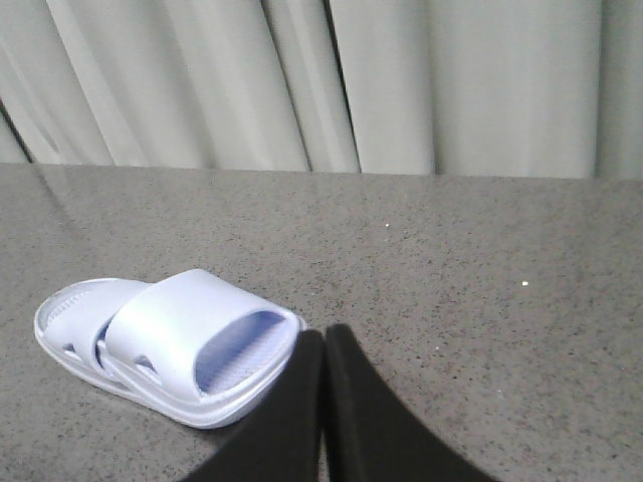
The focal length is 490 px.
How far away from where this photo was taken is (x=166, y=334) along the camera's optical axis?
0.307 m

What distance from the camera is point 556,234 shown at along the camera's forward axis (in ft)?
1.486

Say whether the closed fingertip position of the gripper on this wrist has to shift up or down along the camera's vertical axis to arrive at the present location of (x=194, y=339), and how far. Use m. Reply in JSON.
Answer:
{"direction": "down", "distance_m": 0.035}

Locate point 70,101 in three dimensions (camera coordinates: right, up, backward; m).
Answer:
(-0.403, 0.204, -0.785)

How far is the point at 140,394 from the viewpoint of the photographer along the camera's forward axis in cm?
33.2

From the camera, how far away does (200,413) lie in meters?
0.286

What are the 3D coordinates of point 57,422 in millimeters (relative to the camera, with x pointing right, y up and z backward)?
(-212, -152, -393)

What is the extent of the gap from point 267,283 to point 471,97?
0.292m

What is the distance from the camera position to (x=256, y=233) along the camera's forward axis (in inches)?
22.24

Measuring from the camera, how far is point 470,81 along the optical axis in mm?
519

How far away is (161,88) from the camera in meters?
0.690

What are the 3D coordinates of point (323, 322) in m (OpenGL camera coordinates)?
(-0.002, -0.079, -0.422)

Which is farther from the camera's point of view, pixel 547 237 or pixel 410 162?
pixel 410 162

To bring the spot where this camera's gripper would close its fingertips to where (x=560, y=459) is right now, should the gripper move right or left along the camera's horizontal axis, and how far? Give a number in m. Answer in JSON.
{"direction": "right", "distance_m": 0.136}

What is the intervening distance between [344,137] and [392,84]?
0.095 metres

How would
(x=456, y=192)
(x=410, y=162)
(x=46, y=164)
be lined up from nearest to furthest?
(x=456, y=192)
(x=410, y=162)
(x=46, y=164)

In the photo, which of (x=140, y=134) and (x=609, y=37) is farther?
(x=140, y=134)

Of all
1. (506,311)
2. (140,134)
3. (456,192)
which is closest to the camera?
(506,311)

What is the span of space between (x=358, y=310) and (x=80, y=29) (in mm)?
560

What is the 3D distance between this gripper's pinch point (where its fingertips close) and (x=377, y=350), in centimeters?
27.7

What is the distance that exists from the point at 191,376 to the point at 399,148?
0.385 m

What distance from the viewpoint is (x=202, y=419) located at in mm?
284

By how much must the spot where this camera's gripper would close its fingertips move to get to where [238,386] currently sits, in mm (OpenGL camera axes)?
(-50, -56, -161)

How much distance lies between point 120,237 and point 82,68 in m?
0.274

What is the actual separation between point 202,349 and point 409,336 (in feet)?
0.553

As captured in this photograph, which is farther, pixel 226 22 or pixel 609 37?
pixel 226 22

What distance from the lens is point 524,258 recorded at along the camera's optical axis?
1.428 ft
